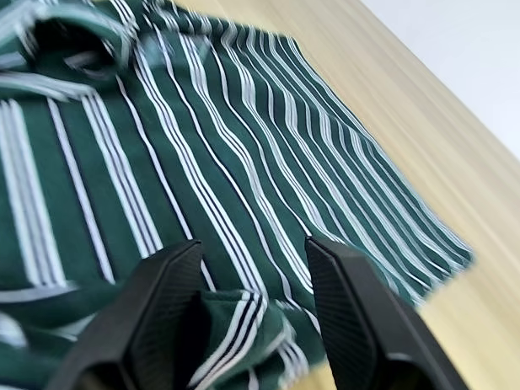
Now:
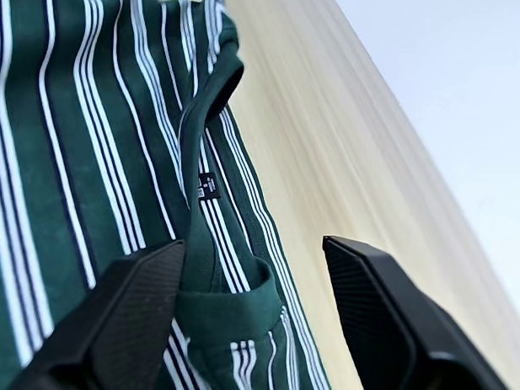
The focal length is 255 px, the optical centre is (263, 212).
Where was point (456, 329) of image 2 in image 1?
on the gripper
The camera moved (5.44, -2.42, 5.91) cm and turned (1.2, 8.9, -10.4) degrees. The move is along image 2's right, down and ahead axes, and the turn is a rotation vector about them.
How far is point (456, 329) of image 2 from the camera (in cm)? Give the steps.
In image 1: it moves with the camera, so can't triangulate
Estimated depth ≈ 5.4 cm
